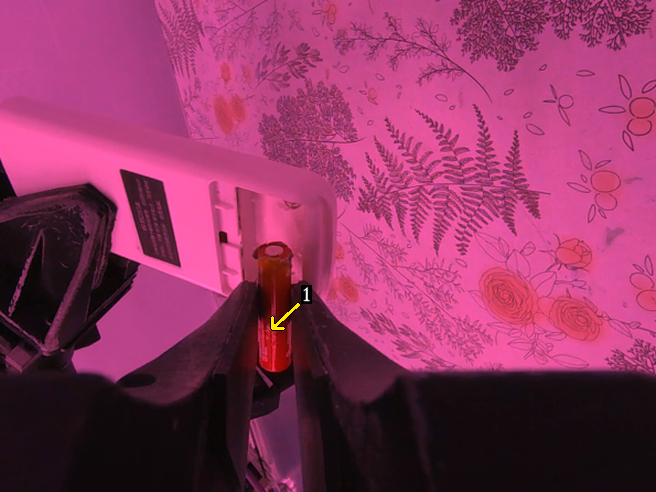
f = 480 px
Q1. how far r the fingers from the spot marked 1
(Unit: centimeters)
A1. 1.1 cm

